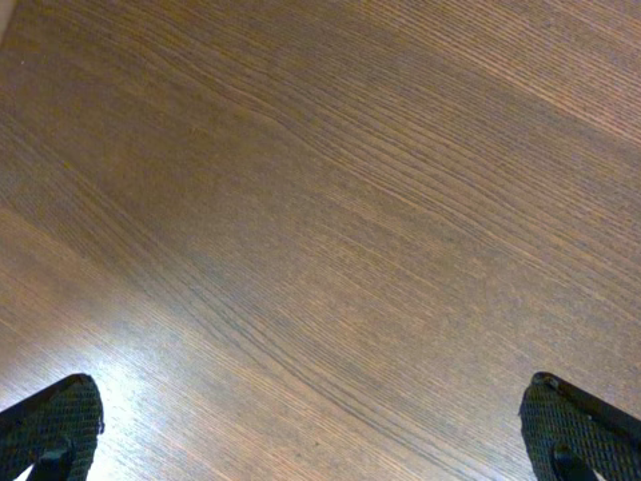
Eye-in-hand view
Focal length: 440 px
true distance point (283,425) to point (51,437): 30 cm.
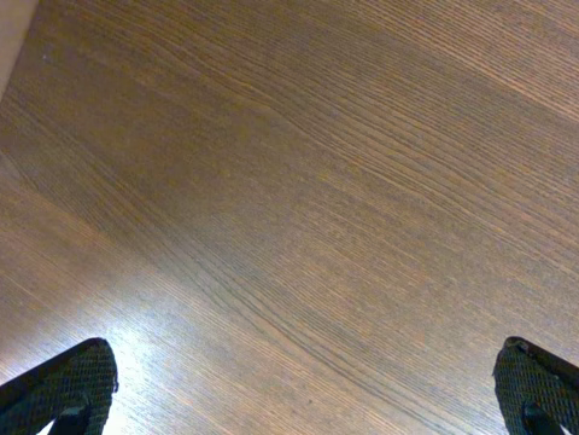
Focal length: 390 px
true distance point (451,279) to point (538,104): 15 cm.
